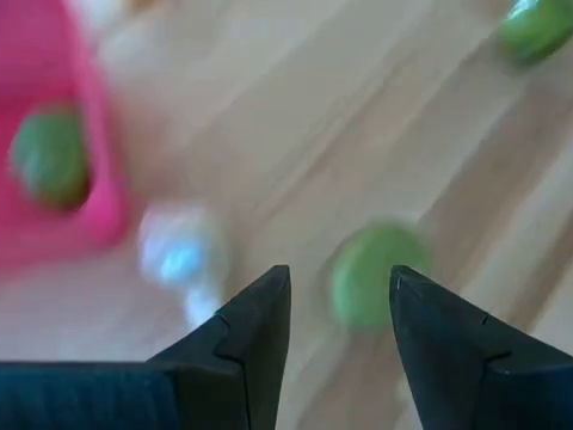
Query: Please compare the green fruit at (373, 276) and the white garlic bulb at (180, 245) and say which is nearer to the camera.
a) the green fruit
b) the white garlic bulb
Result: a) the green fruit
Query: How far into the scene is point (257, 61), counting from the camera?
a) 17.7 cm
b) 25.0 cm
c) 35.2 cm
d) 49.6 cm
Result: b) 25.0 cm
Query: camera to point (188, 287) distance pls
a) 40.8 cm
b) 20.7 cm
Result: b) 20.7 cm
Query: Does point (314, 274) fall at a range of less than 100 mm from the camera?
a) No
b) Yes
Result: a) No
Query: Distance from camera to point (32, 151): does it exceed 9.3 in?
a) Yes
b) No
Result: b) No
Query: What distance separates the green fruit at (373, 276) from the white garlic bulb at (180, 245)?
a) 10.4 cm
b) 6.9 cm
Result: a) 10.4 cm
